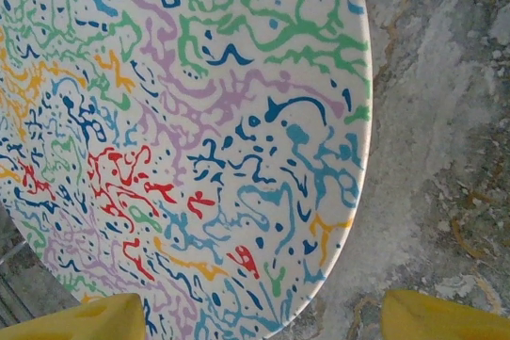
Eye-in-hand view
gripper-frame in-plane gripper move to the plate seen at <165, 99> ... 3.7 centimeters left, then 3.6 centimeters up
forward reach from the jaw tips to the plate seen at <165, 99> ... 7.0 centimeters
